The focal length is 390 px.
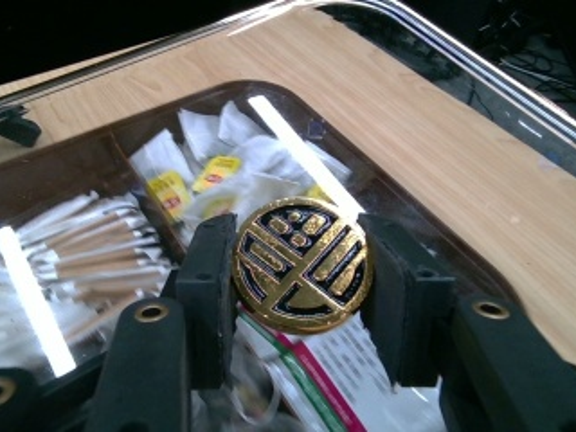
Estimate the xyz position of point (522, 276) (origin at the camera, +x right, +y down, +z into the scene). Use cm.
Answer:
(16.4, 4.2, 28.5)

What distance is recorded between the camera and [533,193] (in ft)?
1.100

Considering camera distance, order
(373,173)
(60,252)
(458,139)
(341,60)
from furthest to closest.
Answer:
(341,60)
(458,139)
(373,173)
(60,252)

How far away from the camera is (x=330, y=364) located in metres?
0.184

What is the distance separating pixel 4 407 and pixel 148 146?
0.778 feet

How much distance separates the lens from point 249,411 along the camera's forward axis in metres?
0.163

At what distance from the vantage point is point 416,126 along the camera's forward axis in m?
0.375

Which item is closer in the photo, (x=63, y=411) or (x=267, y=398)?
(x=63, y=411)

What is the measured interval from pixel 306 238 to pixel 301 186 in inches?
6.37

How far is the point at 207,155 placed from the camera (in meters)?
0.266

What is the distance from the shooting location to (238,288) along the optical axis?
0.282 feet

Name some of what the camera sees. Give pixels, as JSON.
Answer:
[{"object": "round gold-and-black knob", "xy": [301, 267]}]

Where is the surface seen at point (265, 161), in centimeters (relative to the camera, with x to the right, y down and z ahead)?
(-1.5, -3.6, 25.4)

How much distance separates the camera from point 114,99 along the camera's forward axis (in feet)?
1.189

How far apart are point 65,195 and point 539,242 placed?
1.124 feet

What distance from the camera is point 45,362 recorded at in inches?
6.53

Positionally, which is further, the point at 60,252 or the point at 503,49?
the point at 503,49

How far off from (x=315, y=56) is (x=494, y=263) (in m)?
0.281
